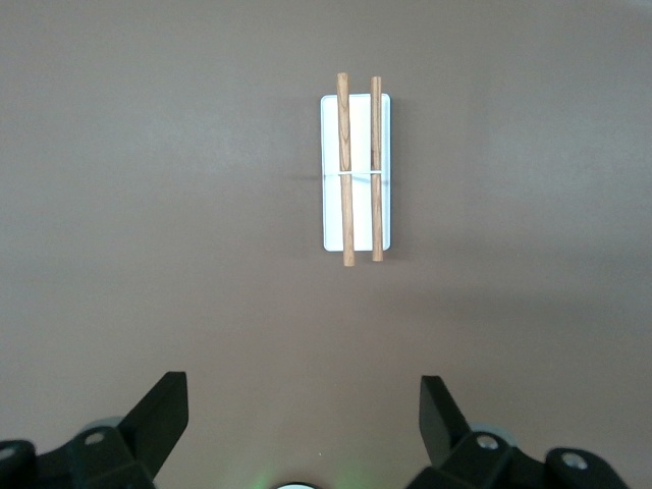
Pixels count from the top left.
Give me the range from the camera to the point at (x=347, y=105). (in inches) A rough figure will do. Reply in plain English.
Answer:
The point at (x=347, y=105) sits 19 inches from the camera.
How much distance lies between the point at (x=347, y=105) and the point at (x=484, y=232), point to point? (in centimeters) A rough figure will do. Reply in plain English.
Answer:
The estimated distance from the point at (x=484, y=232) to the point at (x=347, y=105) is 31 centimeters.
